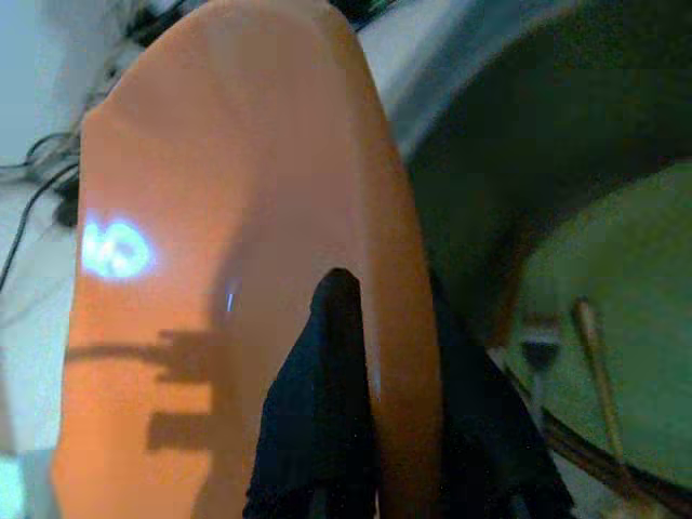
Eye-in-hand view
Seen from the camera, the surface at (426, 291) lies at a depth of 6.5cm.
Between the surface at (267, 439) and the surface at (659, 382), the lens is nearest to the surface at (267, 439).
Between the surface at (416, 231) and the surface at (426, 291), the distance is 1.0cm.
Of the surface at (342, 121) and the surface at (112, 263), the shallower in depth is the surface at (342, 121).
Between the surface at (154, 356) and the surface at (416, 231), the one closer to the camera is the surface at (416, 231).
